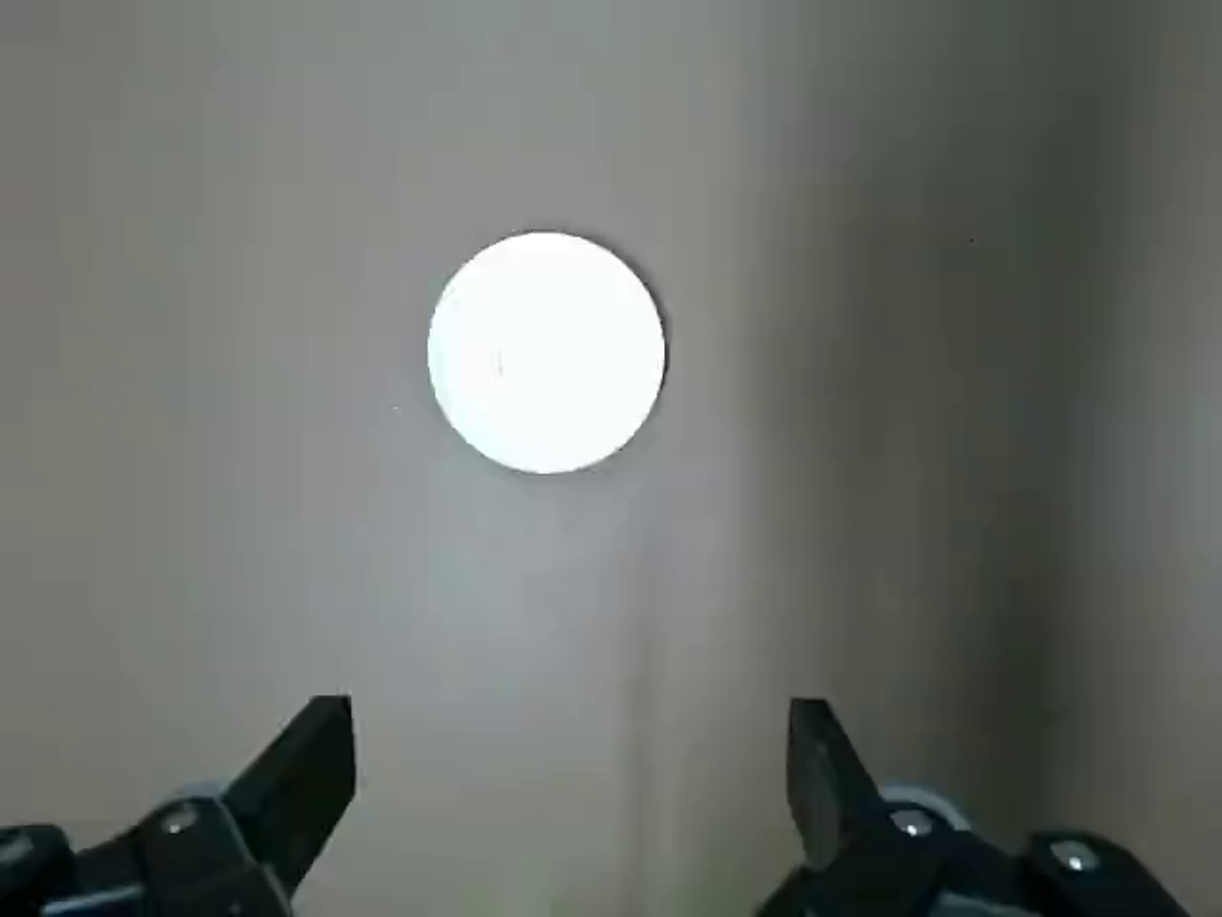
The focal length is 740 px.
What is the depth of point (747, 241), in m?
0.58
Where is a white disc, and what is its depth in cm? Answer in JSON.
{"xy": [545, 335], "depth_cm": 59.0}
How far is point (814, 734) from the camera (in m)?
0.12
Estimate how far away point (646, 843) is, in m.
0.65
